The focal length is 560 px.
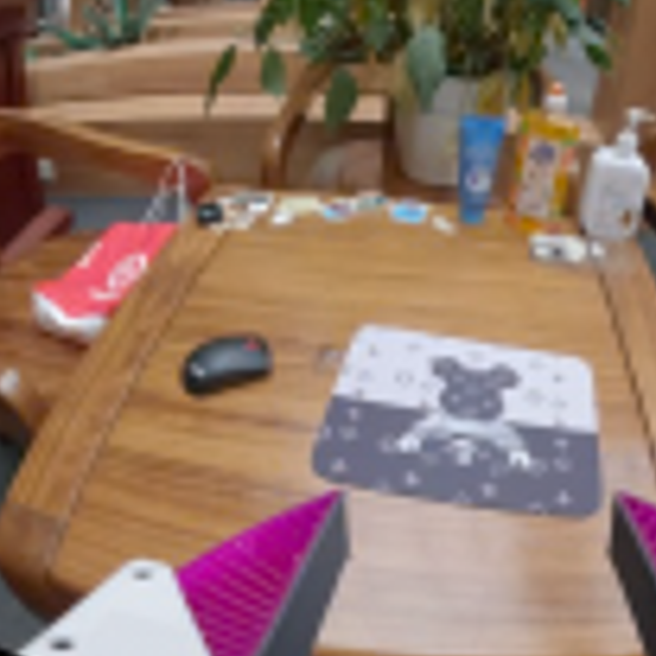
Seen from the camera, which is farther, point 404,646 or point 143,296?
point 143,296

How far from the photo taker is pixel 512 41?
3.405 ft

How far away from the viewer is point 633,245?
73.4 cm

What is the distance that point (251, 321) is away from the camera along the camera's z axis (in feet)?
2.085

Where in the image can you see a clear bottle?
(620,187)

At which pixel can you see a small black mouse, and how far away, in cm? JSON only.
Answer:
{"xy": [226, 366], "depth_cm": 54.6}

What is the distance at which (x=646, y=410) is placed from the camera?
490 mm

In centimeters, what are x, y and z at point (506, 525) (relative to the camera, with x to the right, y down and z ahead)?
(13.6, 16.2, 41.6)

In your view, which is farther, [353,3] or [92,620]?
[353,3]

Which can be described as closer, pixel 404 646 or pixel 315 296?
pixel 404 646

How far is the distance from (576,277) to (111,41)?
3.010 metres

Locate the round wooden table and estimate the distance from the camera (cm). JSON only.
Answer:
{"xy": [149, 480], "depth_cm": 46.8}

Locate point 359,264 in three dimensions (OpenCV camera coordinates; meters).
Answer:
(0.040, -0.082, 0.718)

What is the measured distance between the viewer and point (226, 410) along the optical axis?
1.739 feet

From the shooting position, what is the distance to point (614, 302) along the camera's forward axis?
62.8cm

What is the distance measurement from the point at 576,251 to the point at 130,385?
1.940ft

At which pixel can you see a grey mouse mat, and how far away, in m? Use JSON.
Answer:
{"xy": [461, 417], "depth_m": 0.506}

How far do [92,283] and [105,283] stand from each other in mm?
30

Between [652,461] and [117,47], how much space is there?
313.6 centimetres

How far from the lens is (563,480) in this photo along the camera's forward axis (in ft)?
1.446

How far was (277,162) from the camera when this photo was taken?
112.6cm
